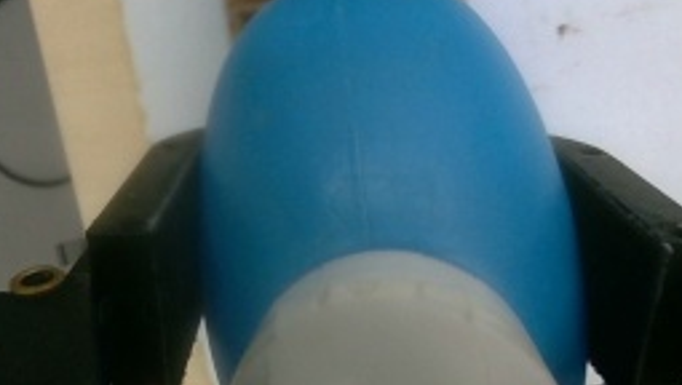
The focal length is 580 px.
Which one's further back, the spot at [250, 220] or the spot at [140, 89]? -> the spot at [140, 89]
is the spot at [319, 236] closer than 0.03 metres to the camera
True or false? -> false
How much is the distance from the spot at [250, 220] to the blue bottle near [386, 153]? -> about 0.021 metres
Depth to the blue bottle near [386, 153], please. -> about 0.076 metres
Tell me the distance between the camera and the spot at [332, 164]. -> about 0.077 metres
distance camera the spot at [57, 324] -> about 0.063 metres
